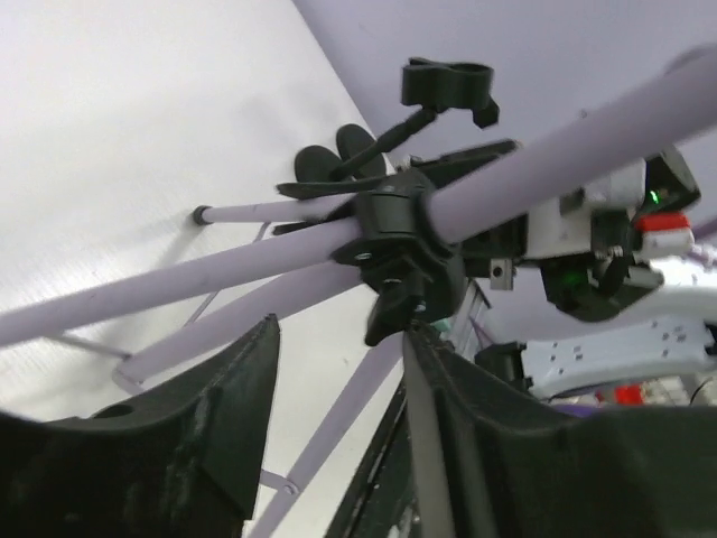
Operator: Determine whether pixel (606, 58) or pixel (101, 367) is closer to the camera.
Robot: Pixel (101, 367) is closer to the camera.
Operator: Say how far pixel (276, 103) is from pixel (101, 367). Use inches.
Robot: Somewhere around 16.4 inches.
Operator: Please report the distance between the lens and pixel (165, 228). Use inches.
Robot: Around 15.9 inches.
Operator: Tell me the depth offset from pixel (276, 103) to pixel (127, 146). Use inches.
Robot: Depth difference is -7.7 inches.
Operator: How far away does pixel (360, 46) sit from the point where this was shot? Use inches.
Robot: 29.6 inches or so.
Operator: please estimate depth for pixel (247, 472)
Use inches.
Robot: That's 4.1 inches.
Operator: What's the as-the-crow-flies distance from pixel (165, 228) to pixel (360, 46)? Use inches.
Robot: The distance is about 20.7 inches.
